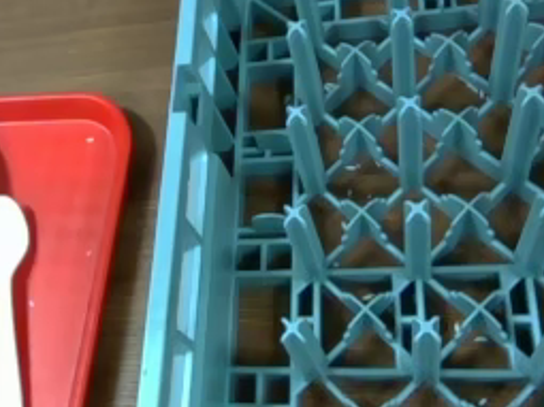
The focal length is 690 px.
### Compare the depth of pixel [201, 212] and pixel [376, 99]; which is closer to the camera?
Pixel [201, 212]

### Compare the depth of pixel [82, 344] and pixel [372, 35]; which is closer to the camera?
Pixel [82, 344]

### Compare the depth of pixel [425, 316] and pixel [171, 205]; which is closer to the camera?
Pixel [171, 205]

